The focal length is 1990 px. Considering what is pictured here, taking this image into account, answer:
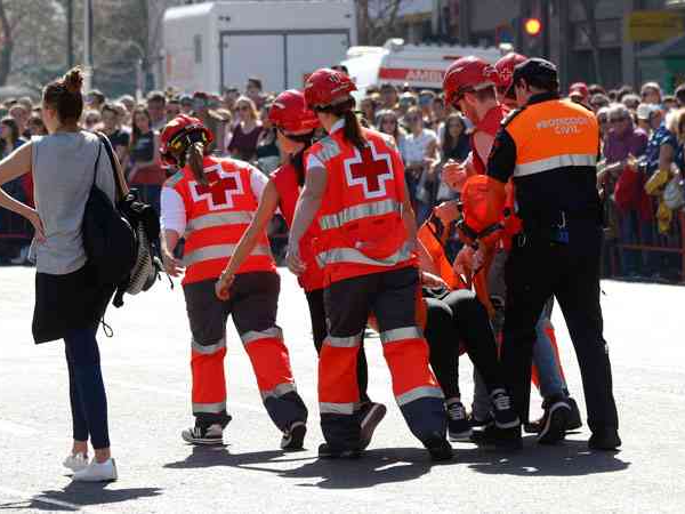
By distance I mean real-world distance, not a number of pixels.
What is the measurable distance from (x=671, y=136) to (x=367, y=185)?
1048 centimetres

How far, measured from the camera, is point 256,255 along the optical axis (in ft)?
32.7

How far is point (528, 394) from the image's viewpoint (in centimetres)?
955

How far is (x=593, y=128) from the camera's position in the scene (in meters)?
9.33

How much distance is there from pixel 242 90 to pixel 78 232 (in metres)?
26.4

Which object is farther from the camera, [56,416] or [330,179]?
[56,416]

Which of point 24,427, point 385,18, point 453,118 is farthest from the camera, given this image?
point 385,18

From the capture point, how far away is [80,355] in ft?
28.4

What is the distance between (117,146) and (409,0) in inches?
1336

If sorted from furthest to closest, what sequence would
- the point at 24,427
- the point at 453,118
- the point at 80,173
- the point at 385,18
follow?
1. the point at 385,18
2. the point at 453,118
3. the point at 24,427
4. the point at 80,173

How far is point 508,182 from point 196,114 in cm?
1574

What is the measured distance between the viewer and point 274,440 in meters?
9.91

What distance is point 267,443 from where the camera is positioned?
9.81 m

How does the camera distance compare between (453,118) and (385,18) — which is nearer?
(453,118)

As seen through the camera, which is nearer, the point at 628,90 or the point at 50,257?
the point at 50,257

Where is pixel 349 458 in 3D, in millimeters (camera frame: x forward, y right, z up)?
(9250, 35, -938)

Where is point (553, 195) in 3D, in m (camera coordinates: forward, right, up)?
(9.25, 0.98, 0.28)

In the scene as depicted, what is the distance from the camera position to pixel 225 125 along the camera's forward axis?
24777 mm

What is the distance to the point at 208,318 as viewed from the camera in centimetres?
992

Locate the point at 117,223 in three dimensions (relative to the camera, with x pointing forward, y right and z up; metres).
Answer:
(8.65, -0.98, 0.15)

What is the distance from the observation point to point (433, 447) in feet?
29.5

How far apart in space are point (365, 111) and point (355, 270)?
49.9 feet

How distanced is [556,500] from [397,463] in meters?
1.29
